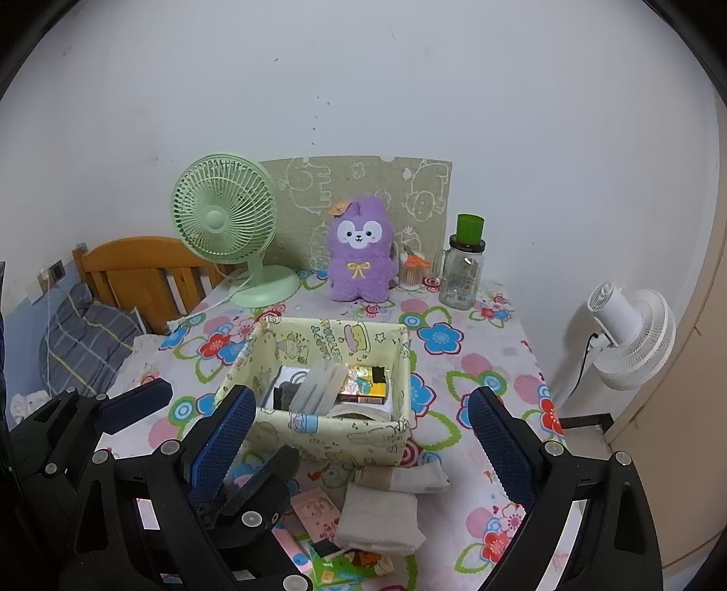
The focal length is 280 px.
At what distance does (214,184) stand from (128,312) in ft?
2.775

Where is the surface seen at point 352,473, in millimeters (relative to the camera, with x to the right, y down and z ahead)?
(-10, 186, 284)

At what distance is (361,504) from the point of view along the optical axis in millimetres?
224

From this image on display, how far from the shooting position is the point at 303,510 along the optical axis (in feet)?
0.756

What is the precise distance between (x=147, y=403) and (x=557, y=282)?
837 millimetres

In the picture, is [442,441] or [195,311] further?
[195,311]

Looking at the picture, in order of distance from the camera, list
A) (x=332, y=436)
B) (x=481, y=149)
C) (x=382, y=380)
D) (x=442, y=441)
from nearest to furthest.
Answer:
(x=332, y=436), (x=442, y=441), (x=382, y=380), (x=481, y=149)

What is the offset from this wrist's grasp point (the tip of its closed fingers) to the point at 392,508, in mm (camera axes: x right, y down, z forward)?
(29, 151, 88)

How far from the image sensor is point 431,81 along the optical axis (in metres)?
0.420

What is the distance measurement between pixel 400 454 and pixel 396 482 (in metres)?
0.030

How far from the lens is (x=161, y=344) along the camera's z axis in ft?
1.512

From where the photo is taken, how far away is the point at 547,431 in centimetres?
30.4

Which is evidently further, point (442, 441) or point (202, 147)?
point (202, 147)

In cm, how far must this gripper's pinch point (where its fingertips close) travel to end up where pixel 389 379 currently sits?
25.8

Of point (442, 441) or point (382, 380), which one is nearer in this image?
point (442, 441)

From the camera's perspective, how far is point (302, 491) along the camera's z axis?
0.261m

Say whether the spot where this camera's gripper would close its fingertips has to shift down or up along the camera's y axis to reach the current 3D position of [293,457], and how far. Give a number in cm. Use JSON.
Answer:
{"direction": "down", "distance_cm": 2.8}

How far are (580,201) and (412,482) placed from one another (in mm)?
706

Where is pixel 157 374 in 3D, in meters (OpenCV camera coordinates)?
(-0.359, 0.111, 0.389)

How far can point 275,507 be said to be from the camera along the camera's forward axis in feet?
0.268

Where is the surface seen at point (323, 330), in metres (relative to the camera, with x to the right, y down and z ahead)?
(-0.050, 0.025, 0.366)

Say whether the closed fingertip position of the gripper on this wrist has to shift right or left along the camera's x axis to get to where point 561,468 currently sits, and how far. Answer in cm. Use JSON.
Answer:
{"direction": "right", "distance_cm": 5.4}

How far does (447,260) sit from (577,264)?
0.418m

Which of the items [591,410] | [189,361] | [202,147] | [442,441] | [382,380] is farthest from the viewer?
[591,410]

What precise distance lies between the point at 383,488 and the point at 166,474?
24.3cm

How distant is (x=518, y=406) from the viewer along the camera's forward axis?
1.141 ft

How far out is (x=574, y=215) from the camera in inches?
20.29
